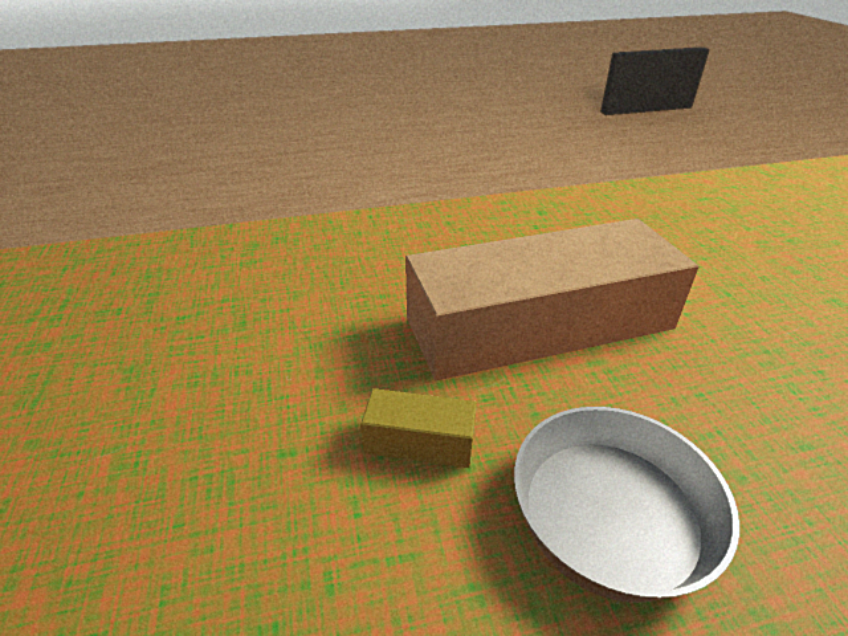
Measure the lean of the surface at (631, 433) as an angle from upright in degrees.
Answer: Approximately 19 deg
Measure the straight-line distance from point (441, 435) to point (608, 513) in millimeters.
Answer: Approximately 80 millimetres
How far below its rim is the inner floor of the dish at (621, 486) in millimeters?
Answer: Approximately 18 millimetres
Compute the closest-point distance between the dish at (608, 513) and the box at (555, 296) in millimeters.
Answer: Approximately 56 millimetres
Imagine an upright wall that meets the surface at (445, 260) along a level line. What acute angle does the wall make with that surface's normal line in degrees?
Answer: Approximately 0 deg
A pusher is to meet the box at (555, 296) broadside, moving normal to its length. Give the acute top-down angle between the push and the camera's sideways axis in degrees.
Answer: Approximately 73 deg
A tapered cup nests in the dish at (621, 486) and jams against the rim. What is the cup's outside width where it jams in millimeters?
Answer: Approximately 84 millimetres
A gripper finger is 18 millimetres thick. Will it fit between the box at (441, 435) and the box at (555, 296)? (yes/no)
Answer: Yes
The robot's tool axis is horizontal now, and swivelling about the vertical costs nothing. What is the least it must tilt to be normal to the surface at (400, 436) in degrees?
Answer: Approximately 1 deg
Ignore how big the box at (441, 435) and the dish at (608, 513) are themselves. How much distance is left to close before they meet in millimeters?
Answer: Approximately 21 millimetres
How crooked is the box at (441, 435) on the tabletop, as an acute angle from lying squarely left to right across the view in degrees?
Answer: Approximately 10 deg
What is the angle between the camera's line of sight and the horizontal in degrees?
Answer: Approximately 39 deg
